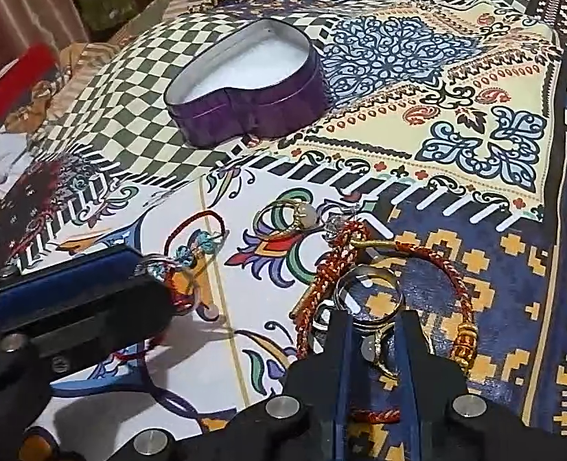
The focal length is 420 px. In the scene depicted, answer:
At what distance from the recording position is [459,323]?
0.118 metres

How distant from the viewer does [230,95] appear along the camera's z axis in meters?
0.235

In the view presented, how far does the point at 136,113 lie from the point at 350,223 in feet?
0.727

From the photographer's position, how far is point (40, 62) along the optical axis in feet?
3.512

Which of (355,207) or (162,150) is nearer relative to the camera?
(355,207)

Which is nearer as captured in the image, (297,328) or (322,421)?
(322,421)

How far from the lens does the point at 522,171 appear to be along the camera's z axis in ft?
0.500

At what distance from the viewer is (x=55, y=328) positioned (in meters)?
0.098

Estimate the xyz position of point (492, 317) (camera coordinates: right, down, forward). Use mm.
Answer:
(63, 27, 116)

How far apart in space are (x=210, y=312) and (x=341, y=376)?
2.44 inches

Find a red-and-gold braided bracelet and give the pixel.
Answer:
(435,264)

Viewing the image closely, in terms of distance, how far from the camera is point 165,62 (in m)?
0.331

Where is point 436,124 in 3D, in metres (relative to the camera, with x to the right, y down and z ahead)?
(0.067, -0.047, 0.175)

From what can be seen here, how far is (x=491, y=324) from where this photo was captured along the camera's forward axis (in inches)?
4.51

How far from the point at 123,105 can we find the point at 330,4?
0.251m

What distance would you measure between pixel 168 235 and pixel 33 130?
0.811 meters

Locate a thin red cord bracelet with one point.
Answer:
(373,416)

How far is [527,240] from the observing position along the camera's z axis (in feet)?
0.431

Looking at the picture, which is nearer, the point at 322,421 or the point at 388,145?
the point at 322,421
